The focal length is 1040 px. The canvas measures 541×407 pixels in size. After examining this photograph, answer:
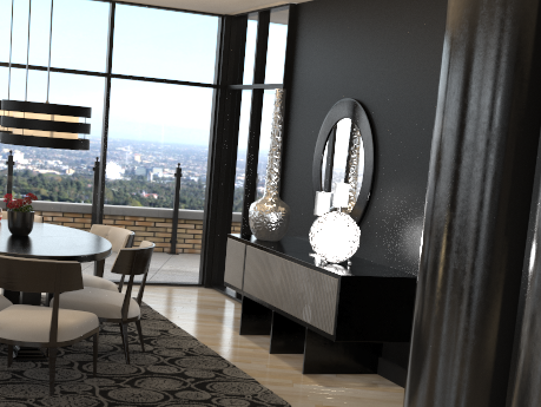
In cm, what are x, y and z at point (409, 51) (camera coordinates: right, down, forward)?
(95, -103, 724)

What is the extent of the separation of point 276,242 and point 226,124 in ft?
8.31

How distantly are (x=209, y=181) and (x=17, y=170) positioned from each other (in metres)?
1.90

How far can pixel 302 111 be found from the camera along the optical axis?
8.92m

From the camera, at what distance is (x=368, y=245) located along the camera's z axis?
763cm

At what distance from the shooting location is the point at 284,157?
9218mm

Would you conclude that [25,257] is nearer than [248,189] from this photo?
Yes

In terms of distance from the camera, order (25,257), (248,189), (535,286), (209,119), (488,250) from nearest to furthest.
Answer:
1. (535,286)
2. (488,250)
3. (25,257)
4. (248,189)
5. (209,119)

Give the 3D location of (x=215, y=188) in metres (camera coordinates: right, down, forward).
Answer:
(-0.56, -0.15, 10.61)

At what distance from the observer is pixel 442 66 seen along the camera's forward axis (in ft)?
18.0

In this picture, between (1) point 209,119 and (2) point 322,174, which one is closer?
(2) point 322,174

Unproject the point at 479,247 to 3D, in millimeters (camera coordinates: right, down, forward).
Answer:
(1067, 224, 5315)

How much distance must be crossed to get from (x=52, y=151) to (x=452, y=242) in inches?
224

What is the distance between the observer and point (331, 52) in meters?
8.43

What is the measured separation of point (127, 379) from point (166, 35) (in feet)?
15.7

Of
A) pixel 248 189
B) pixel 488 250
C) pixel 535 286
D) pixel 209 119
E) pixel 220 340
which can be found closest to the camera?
pixel 535 286

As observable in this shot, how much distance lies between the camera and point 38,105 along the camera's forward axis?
6187 mm

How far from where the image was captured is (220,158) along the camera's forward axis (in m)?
10.6

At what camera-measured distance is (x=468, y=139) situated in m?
5.32

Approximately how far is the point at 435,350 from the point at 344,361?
1.86 metres

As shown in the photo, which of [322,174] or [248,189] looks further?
[248,189]

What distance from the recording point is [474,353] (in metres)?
5.35

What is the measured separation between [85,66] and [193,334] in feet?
10.7
